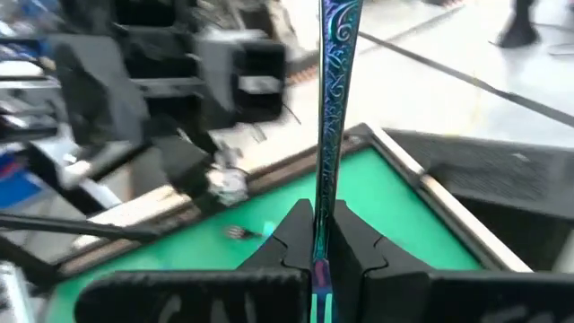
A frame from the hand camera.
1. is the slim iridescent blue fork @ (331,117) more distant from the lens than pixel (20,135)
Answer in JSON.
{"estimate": false}
